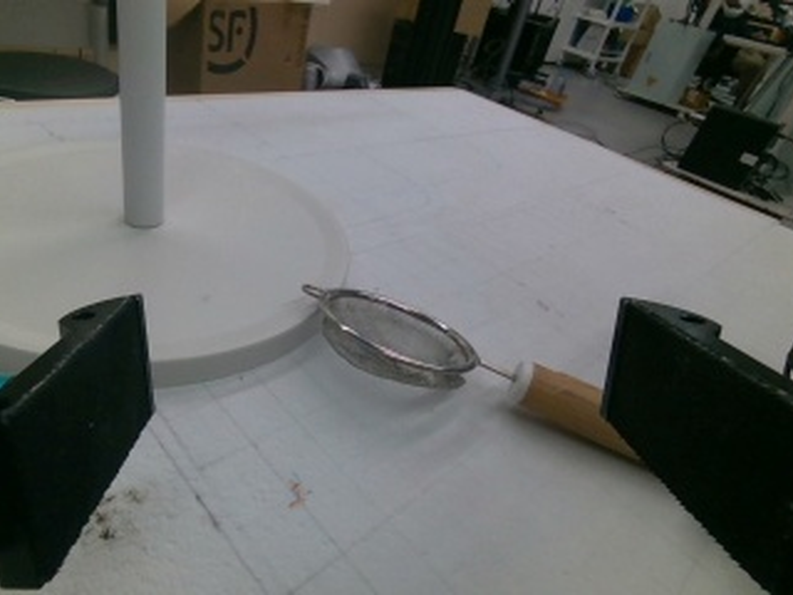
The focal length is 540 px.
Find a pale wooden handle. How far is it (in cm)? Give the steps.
Pixel: (563, 400)
Edge pixels: (577, 432), (596, 389)
Size in the image = √((596 - 577)² + (432 - 389)²) = 47 px
Physical size ≈ 1.9 cm
Distance = focal length · physical size / size in the image = 540 · 1.9 / 47 = 21.8 cm
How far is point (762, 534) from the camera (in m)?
0.064
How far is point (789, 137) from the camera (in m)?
2.664
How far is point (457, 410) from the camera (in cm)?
21.8
